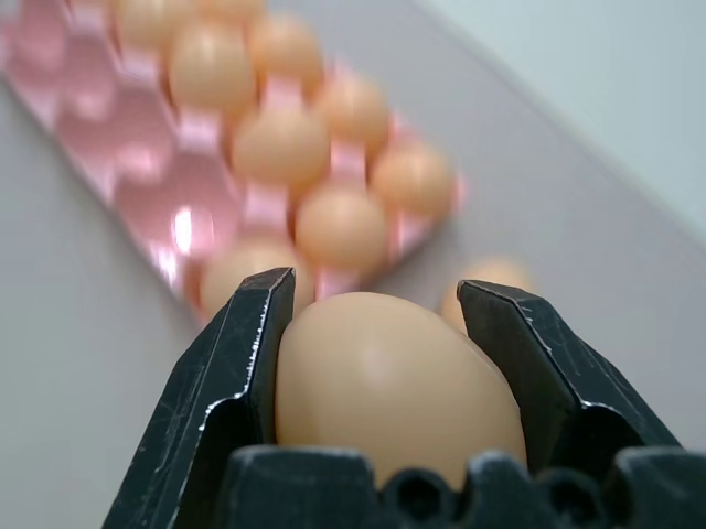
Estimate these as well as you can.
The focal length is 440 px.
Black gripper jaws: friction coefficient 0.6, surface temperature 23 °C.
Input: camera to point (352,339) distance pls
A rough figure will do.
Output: about 8 centimeters
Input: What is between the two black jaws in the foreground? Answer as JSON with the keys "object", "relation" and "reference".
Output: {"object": "egg", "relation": "between", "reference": "black gripper jaws"}
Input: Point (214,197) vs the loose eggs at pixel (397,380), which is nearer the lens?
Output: the loose eggs at pixel (397,380)
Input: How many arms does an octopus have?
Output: Eight arms
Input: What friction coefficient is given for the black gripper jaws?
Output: The friction coefficient given for the black gripper jaws is 0.6.
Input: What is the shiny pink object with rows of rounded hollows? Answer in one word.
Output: Tray
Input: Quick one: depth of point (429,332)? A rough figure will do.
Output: about 8 centimeters
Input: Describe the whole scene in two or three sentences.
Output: A black gripper has a light brown egg between its jaws, above a pale grey surface. Behind it, out of focus, is a shiny pink tray partly filled with more eggs, with some of its hollows empty. Another egg lies outside the tray, partly hidden behind the gripper.
